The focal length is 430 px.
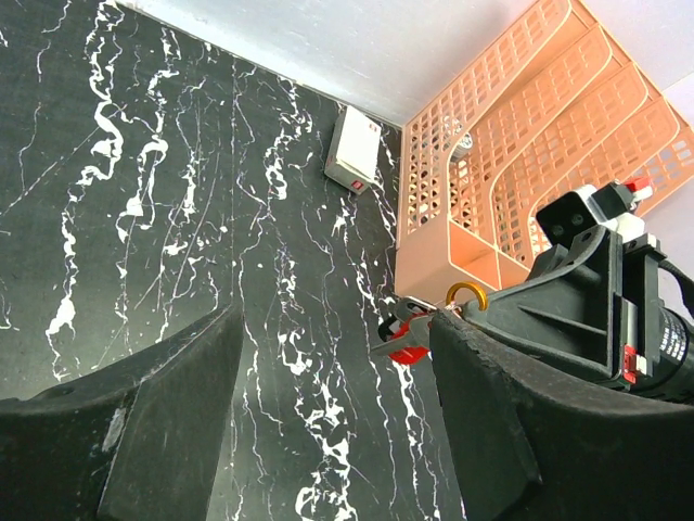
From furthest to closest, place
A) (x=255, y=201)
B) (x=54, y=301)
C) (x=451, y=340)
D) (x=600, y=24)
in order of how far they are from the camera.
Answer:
(x=600, y=24)
(x=255, y=201)
(x=54, y=301)
(x=451, y=340)

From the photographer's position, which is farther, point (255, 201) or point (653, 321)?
point (255, 201)

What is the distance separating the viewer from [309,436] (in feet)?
1.201

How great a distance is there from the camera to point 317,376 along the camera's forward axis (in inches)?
15.62

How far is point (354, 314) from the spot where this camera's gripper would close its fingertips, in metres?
0.309

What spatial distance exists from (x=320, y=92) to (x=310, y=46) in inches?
2.42

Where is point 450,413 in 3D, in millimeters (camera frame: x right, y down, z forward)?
(32, 43, 121)

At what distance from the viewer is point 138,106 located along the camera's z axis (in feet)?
1.346

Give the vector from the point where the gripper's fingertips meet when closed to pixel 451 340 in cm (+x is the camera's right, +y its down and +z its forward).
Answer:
(3.4, 0.3, -2.8)

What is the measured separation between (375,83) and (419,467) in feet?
1.694

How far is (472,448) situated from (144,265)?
1.031 feet

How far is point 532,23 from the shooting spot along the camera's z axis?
0.506 meters

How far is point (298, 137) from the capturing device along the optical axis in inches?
20.83

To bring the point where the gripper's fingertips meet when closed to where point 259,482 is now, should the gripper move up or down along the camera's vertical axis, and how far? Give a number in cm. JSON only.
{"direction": "down", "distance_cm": 15.0}

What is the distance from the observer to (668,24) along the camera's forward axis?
23.09 inches

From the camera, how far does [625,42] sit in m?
0.604

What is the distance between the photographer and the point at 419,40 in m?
0.578

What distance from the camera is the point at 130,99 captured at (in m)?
0.408

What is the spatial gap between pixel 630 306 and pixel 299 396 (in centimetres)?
26.2

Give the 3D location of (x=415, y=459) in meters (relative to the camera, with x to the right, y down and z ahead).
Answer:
(0.076, 0.195, 0.421)

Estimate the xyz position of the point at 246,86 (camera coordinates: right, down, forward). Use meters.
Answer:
(-0.112, -0.215, 0.513)

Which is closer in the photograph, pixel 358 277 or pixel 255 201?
pixel 255 201

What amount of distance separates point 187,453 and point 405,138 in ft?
2.068

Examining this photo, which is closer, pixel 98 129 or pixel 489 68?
pixel 98 129

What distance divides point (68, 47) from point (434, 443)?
0.529 meters

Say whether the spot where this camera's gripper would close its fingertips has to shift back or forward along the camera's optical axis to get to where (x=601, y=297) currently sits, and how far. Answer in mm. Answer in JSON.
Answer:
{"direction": "forward", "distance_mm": 87}

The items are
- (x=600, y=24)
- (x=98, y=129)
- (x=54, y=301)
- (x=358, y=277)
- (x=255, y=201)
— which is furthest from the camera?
(x=600, y=24)
